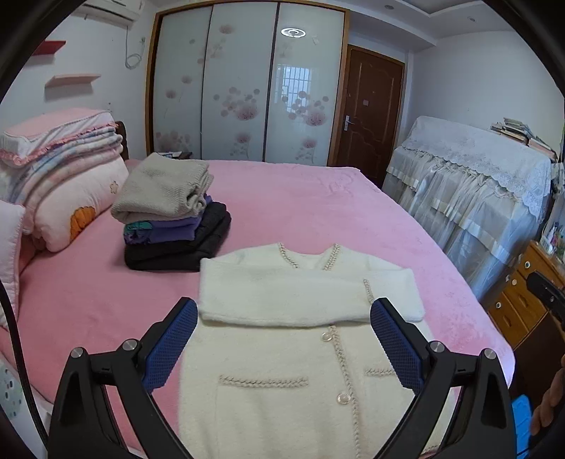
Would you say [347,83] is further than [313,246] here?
Yes

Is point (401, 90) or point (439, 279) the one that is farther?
point (401, 90)

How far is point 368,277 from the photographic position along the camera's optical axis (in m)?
0.57

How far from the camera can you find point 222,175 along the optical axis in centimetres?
126.3

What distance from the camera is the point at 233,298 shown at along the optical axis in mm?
462

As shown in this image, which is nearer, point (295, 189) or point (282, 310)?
point (282, 310)

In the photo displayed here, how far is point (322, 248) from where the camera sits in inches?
26.96

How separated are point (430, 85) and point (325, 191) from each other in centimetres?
238.6

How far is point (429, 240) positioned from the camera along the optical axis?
776 mm

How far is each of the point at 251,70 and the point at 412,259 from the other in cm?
221.8

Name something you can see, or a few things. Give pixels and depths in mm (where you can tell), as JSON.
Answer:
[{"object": "lace-covered cabinet", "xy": [470, 184]}, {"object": "pink bed", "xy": [318, 205], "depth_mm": 975}, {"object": "cream knit cardigan", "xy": [283, 353], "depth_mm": 361}]

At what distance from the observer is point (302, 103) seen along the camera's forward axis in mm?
1923

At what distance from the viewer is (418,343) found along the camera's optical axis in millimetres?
65

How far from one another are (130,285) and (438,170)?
187.4 centimetres

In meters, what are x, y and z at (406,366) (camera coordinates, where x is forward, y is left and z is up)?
(0.064, -0.049, -0.050)

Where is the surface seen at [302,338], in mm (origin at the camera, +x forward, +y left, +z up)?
(393, -42, -195)

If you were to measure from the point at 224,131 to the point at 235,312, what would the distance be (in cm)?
216.8

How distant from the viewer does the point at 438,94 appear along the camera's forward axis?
1.61m
